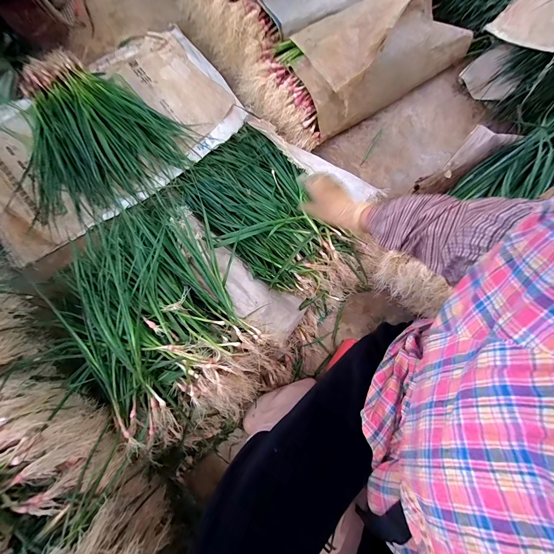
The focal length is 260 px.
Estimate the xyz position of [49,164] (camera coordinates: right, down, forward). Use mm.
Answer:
(-750, -372, 874)

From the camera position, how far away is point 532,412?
0.163 metres

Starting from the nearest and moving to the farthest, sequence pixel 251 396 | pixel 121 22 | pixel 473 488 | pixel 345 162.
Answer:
pixel 473 488
pixel 251 396
pixel 345 162
pixel 121 22

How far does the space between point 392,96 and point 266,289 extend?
77.2cm

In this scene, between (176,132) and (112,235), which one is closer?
(112,235)

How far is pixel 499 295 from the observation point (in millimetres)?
230

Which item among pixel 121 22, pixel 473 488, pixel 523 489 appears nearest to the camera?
pixel 523 489

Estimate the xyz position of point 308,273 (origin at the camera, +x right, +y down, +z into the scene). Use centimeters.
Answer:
(8.5, -0.9, 72.5)

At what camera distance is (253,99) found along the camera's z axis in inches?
31.57

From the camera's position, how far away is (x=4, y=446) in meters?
0.447

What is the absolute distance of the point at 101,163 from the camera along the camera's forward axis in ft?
2.833

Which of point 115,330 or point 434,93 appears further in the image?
point 434,93

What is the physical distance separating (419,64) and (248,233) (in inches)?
30.79

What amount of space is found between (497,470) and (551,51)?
3.569 feet

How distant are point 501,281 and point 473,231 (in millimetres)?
98

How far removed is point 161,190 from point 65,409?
61.6 cm

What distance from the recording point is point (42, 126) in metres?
0.884

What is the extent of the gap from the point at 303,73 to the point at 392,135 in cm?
35.9

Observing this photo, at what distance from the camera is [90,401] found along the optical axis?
0.623 m

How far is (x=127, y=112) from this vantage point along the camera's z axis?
877 millimetres

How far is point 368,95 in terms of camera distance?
2.661ft

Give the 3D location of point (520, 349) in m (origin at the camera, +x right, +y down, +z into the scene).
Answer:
(0.164, 0.049, 0.178)

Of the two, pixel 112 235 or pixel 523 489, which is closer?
pixel 523 489
